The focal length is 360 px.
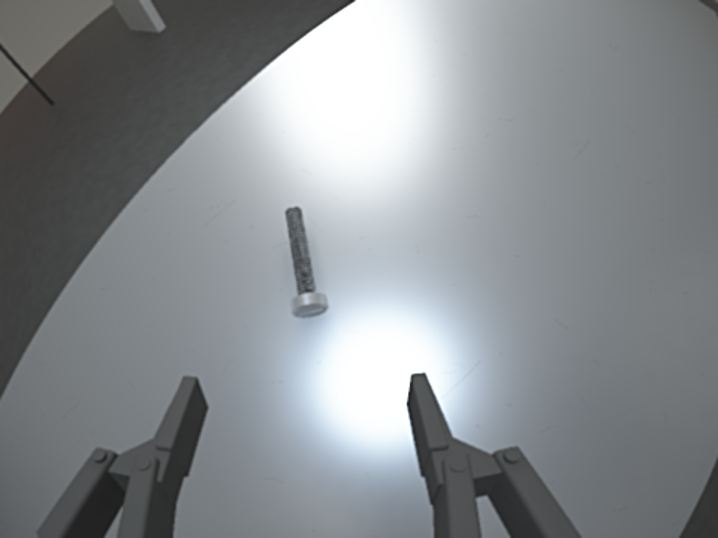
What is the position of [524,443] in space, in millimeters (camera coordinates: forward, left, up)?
(176, -97, -99)

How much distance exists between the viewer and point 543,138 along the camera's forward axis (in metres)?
0.253

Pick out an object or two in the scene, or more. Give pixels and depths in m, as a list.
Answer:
- bolt (302, 268): 0.218 m

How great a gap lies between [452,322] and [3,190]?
2751mm

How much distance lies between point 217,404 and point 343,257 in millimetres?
127

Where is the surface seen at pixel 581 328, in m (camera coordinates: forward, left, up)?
(0.196, -0.141, -0.037)

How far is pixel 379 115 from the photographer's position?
28.1 cm

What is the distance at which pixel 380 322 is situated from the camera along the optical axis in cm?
21.5

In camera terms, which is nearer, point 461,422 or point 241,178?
point 461,422

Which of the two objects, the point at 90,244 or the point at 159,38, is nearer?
the point at 90,244

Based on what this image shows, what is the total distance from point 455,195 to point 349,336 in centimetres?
12.2

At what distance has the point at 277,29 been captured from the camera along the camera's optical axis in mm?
1501

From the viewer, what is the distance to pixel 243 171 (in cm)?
27.7

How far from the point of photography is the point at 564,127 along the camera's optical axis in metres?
0.255

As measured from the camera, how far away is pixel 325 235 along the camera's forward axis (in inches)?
9.57

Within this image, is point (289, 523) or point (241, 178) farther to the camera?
point (241, 178)

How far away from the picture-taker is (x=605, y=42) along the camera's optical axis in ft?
0.986

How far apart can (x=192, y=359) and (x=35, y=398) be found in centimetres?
19.6
